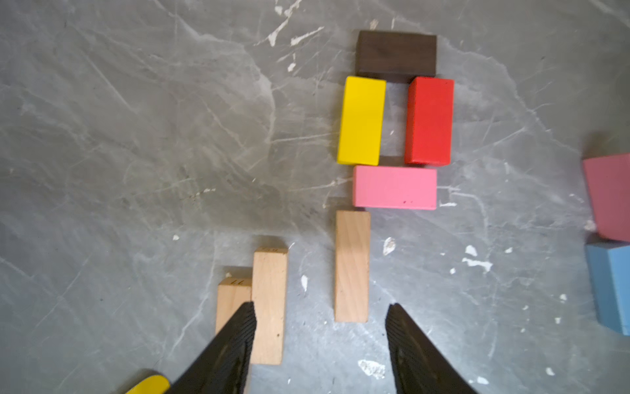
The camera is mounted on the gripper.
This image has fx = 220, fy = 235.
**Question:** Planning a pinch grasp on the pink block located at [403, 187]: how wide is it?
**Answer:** 2.8 cm

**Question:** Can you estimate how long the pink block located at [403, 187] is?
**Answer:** 6.1 cm

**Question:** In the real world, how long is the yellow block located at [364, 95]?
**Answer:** 6.1 cm

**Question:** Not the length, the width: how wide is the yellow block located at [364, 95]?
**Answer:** 3.0 cm

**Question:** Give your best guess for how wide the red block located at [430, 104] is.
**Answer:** 3.2 cm

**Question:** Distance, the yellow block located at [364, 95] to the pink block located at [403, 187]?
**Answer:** 7.1 cm

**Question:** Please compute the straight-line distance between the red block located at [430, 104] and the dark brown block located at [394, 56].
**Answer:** 4.3 cm

